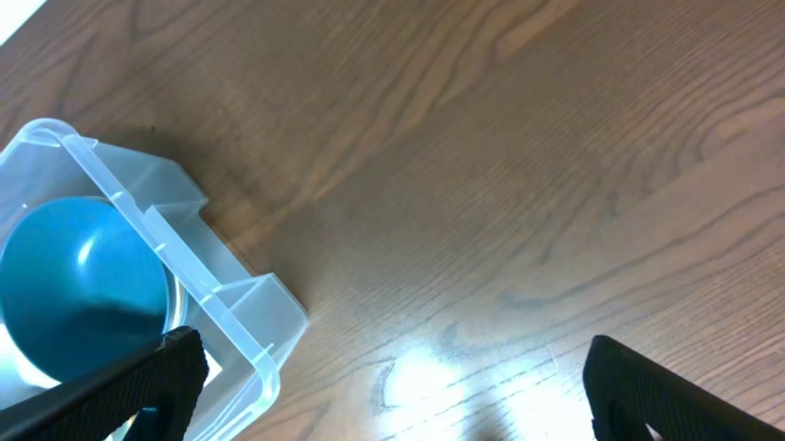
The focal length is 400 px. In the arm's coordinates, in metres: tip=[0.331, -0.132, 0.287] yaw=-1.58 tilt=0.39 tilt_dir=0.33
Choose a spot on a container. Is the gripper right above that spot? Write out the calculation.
Container: pixel (58, 164)
Where the gripper would land: (432, 237)
Error right in the picture ≈ -0.305 m
Error up in the picture ≈ 0.064 m
Picture right, in the arm's axes = (cos(yaw), sin(yaw)) = (cos(-1.58), sin(-1.58)) = (-0.009, -1.000)
Picture up, in the arm's axes = (-sin(yaw), cos(yaw)) = (1.000, -0.009)
Move = error right × picture right + error up × picture up = -0.305 × (-0.009, -1.000) + 0.064 × (1.000, -0.009) = (0.067, 0.304) m
New position = tip + move = (0.331, -0.132) + (0.067, 0.304) = (0.398, 0.172) m
Length of the move = √(0.067² + 0.304²) = 0.311 m
Lined up (within 0.02 m)? 0.311 ≥ 0.02, so no
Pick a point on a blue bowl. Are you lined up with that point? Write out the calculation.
Blue bowl: pixel (82, 273)
Where the gripper would land: (432, 237)
Error right in the picture ≈ -0.355 m
Error up in the picture ≈ -0.041 m
Picture right, in the arm's axes = (cos(yaw), sin(yaw)) = (cos(-1.58), sin(-1.58)) = (-0.009, -1.000)
Picture up, in the arm's axes = (-sin(yaw), cos(yaw)) = (1.000, -0.009)
Move = error right × picture right + error up × picture up = -0.355 × (-0.009, -1.000) + (-0.041) × (1.000, -0.009) = (-0.038, 0.355) m
New position = tip + move = (0.331, -0.132) + (-0.038, 0.355) = (0.293, 0.223) m
Length of the move = √((-0.038)² + 0.355²) = 0.357 m
Lined up (within 0.02 m)? 0.357 ≥ 0.02, so no
